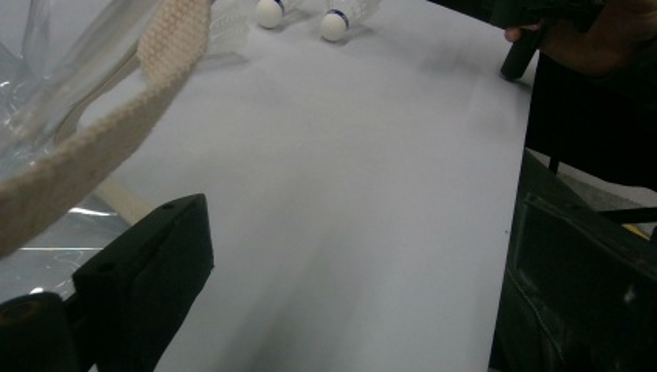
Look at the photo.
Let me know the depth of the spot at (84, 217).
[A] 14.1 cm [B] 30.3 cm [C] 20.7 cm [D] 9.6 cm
A
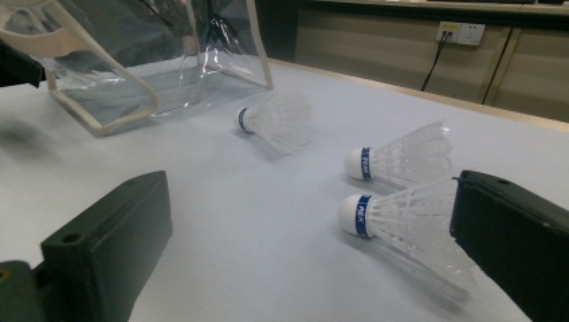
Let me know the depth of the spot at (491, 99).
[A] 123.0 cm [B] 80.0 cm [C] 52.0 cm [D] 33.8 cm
A
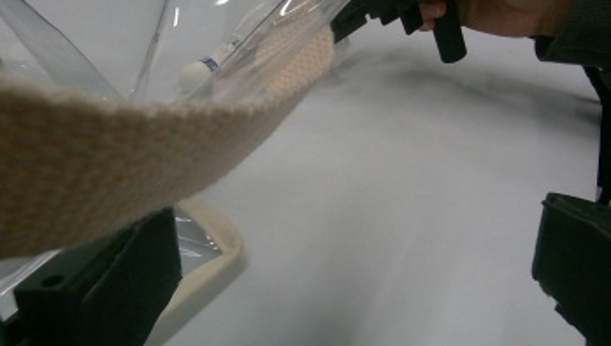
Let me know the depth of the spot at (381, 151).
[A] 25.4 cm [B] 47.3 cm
A
